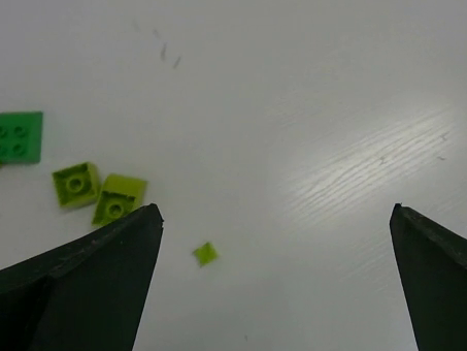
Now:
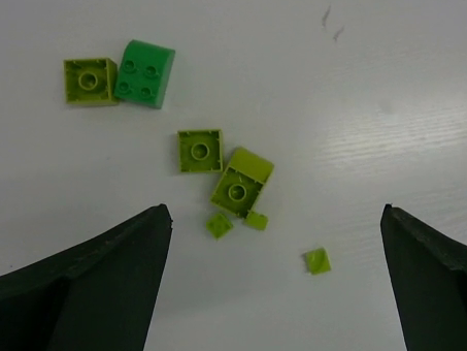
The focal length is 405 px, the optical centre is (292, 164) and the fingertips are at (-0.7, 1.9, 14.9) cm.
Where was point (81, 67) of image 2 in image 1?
out of view
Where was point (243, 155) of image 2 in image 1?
[115, 178]
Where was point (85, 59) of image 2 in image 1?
out of view
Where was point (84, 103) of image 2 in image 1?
out of view
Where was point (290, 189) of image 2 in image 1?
[167, 198]
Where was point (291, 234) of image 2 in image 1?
[177, 237]
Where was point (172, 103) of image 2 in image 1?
[49, 155]
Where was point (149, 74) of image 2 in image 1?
[18, 133]
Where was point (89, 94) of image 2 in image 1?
out of view
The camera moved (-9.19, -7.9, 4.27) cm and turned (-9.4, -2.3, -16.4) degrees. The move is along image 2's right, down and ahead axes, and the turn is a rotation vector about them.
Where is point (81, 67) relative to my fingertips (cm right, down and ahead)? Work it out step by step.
In image 1: out of view, so can't triangulate
Estimated depth ≈ 29.6 cm
Right of the camera = (x − centre x) × depth / focal length = (81 − 292) × 29.6 / 405 = -15.4 cm
Down from the camera = (y − centre y) × depth / focal length = (67 − 164) × 29.6 / 405 = -7.1 cm
Offset = (right, down, depth) − fingertips = (-15.4, -7.1, 29.6) − (-0.7, 1.9, 14.9) = (-14.7, -9.0, 14.7) cm
Between the fingers? no
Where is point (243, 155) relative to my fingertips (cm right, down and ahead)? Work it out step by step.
In image 1: (115, 178)
Lens distortion: small
With the camera's turn undone = (115, 178) rotated by (9.4, 2.3, 16.4) degrees = (144, 64)
Parallax in x = 144 − 243 = -99 px
Pixels from centre = 144 − 292 = -148 px
Depth = (focal length × move right − pixels from centre × move ahead) / parallax = (405 × (-9.19) − (-148) × 4.27) / (-99) = (-3721.95 − (-631.96)) / (-99) = -3089.99 / (-99) = 31.2 cm
Right of the camera = (x − centre x) × depth / focal length = (243 − 292) × 31.2 / 405 = -3.8 cm
Down from the camera = (y − centre y) × depth / focal length = (155 − 164) × 31.2 / 405 = -0.7 cm
Offset = (right, down, depth) − fingertips = (-3.8, -0.7, 31.2) − (-0.7, 1.9, 14.9) = (-3.1, -2.6, 16.3) cm
Between the fingers? no
